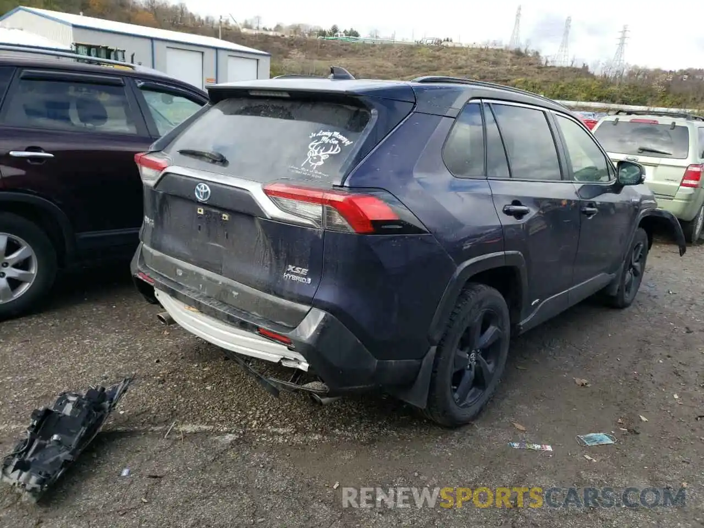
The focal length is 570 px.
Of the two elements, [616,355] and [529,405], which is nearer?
[529,405]

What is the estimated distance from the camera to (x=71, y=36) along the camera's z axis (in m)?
24.0

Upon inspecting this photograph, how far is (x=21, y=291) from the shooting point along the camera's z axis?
4.09 meters

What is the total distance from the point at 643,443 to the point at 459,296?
139 cm

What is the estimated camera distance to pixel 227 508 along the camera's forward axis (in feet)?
8.02

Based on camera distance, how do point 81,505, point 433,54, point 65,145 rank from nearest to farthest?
1. point 81,505
2. point 65,145
3. point 433,54

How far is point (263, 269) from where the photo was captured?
2.61 metres

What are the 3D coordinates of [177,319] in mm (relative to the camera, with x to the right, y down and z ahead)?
(-948, 303, 3098)

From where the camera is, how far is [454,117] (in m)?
2.93

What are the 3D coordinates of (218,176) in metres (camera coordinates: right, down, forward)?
(-0.65, -0.42, 2.76)

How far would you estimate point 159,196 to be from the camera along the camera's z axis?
3.11 m

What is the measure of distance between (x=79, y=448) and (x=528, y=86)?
49.2 metres

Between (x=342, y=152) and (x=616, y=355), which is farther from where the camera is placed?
(x=616, y=355)

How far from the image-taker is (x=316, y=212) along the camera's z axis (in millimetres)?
2400

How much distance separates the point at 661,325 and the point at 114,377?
457 cm

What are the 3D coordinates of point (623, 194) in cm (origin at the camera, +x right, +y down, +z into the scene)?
(222, -56, 466)

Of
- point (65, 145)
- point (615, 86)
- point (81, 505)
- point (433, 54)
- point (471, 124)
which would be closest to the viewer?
point (81, 505)

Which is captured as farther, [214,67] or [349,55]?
[349,55]

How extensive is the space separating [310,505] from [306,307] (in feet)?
2.86

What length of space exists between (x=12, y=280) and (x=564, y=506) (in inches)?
151

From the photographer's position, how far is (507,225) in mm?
3139

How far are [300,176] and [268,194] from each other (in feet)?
0.54

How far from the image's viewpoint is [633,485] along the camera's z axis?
282 centimetres
